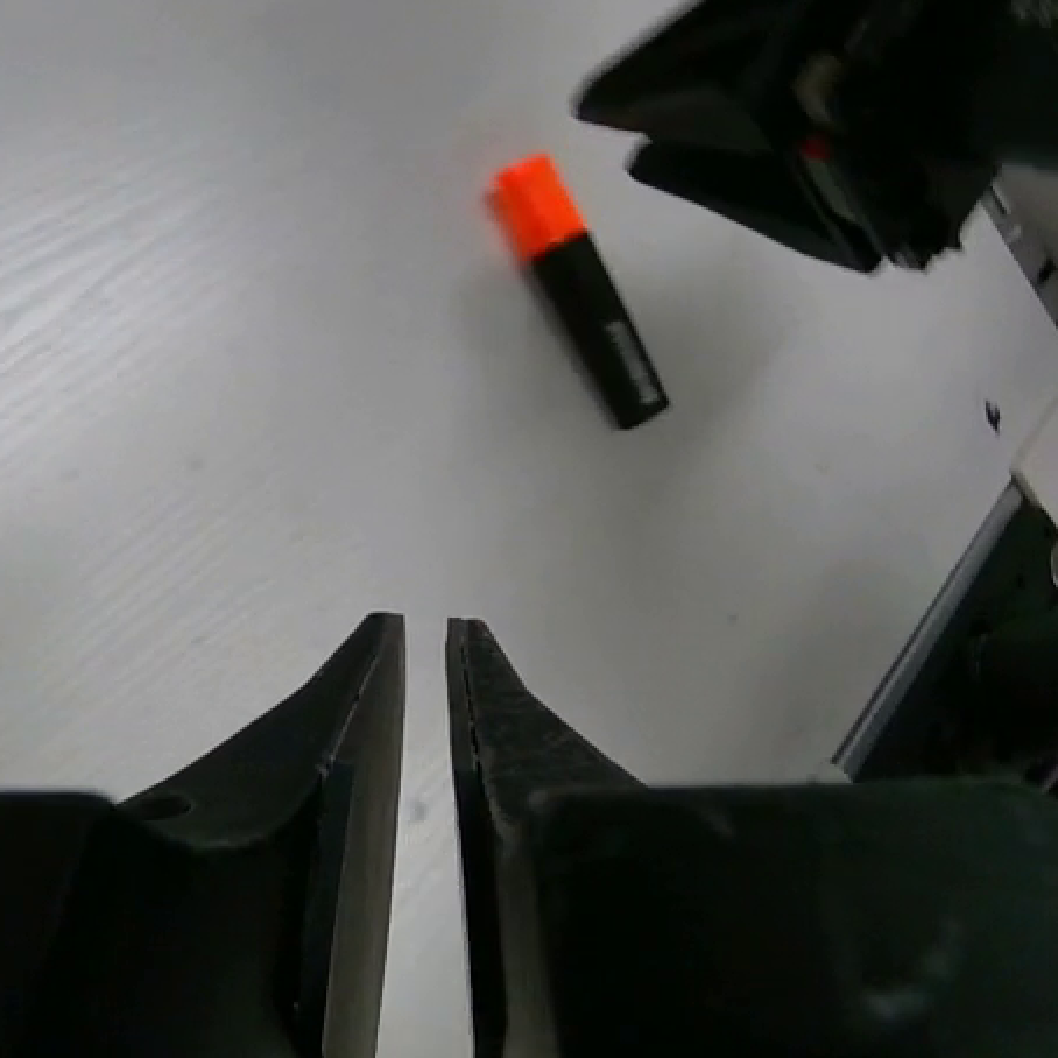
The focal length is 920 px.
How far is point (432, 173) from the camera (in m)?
0.324
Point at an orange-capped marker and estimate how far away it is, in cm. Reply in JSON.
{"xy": [537, 213], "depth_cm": 32.6}
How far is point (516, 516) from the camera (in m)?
0.315
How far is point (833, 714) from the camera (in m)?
0.369
